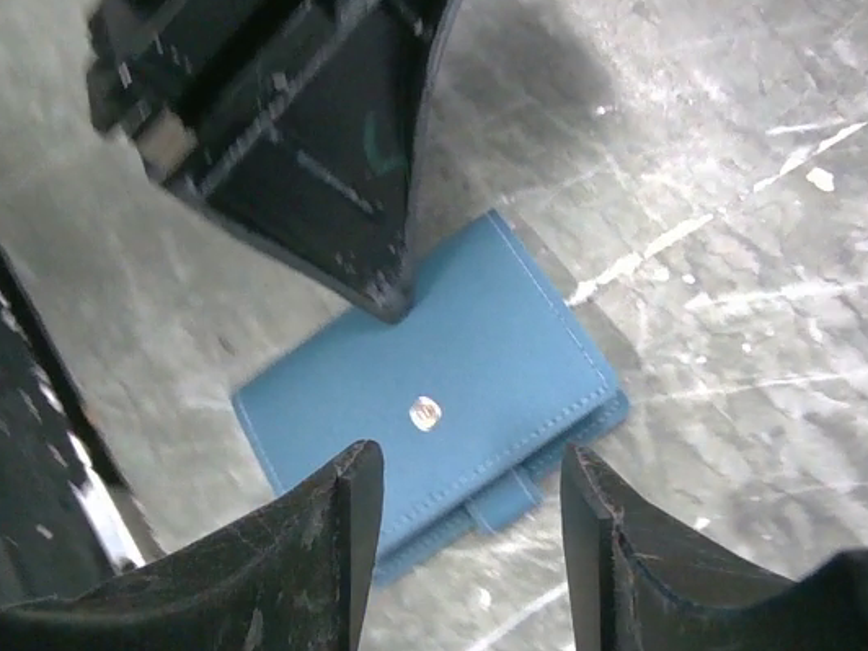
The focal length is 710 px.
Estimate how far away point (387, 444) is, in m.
0.215
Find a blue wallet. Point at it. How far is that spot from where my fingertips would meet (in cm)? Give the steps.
Where the fingertips would meet: at (470, 459), depth ~ 14.9 cm
Blue wallet: at (472, 385), depth ~ 21.4 cm
Forward = object depth - fingertip depth = 21.4 - 14.9 = 6.5 cm
Right of the fingertips ~ -0.2 cm
Down from the fingertips ~ -1.4 cm
Distance = sqrt(forward**2 + right**2 + down**2) = sqrt(6.5**2 + (-0.2)**2 + (-1.4)**2) = 6.7 cm
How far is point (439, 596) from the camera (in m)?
0.235
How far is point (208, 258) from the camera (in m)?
0.248
